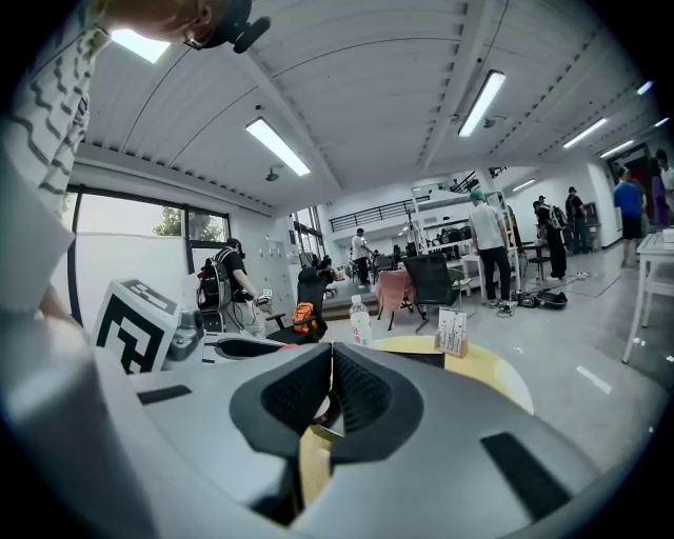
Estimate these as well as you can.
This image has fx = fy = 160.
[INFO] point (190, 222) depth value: 206 centimeters.
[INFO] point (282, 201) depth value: 365 centimeters.
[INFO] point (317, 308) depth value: 165 centimeters.
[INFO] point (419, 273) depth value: 165 centimeters.
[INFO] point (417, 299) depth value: 174 centimeters.
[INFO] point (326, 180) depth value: 314 centimeters.
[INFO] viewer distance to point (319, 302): 168 centimeters.
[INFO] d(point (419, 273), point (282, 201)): 345 centimeters.
